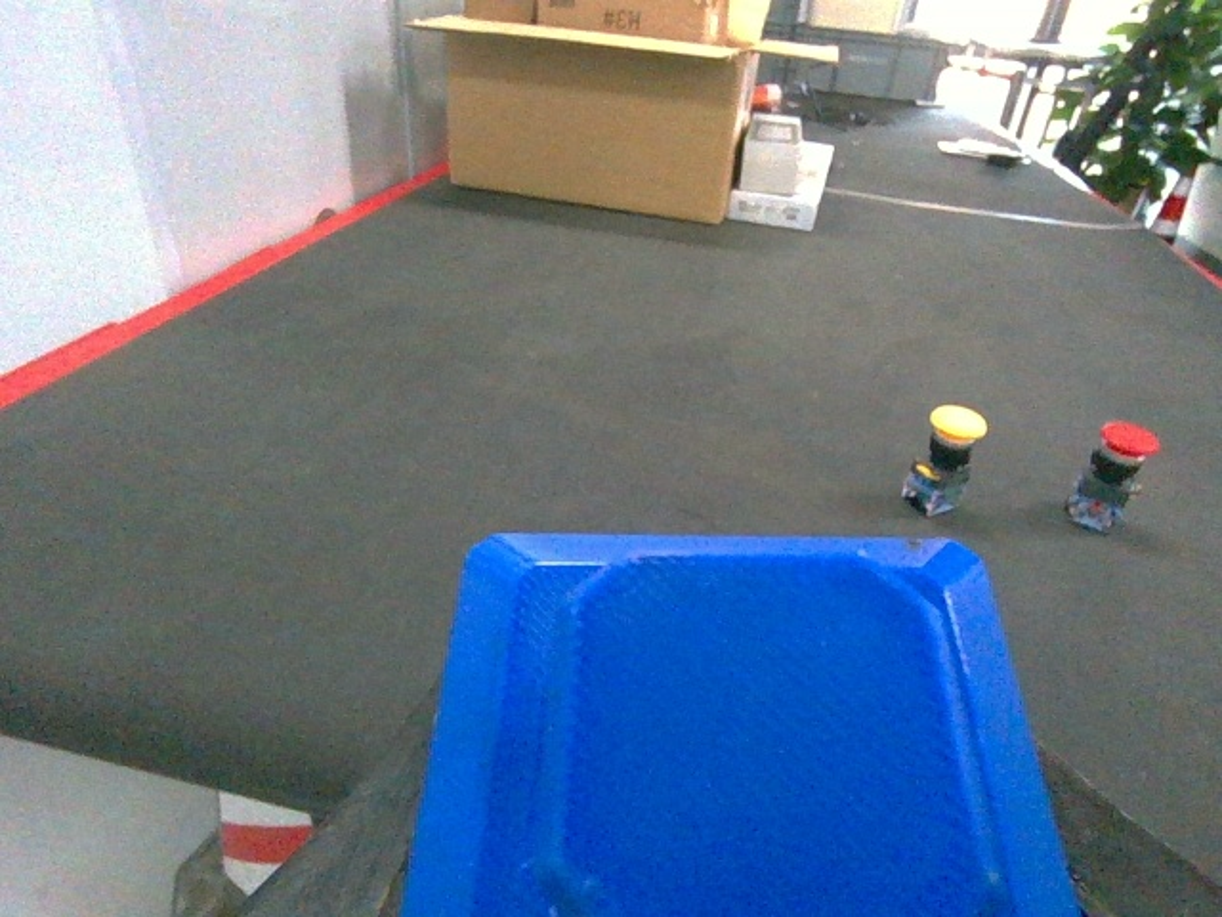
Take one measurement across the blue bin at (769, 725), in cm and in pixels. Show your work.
Real span ≈ 5.2 cm
Edge pixels: (436, 725), (1026, 725)
Span in pixels = 1026 − 436 = 590 px
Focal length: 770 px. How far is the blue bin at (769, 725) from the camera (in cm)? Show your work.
Depth = focal length × real span / span in pixels = 770 × 5.2 / 590 = 6.8 cm
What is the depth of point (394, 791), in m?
0.064
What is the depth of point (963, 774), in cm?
6.5
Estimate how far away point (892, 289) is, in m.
1.033
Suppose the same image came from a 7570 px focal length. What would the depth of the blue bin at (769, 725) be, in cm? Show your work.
Depth = focal length × real span / span in pixels = 7570 × 5.2 / 590 = 66.7 cm
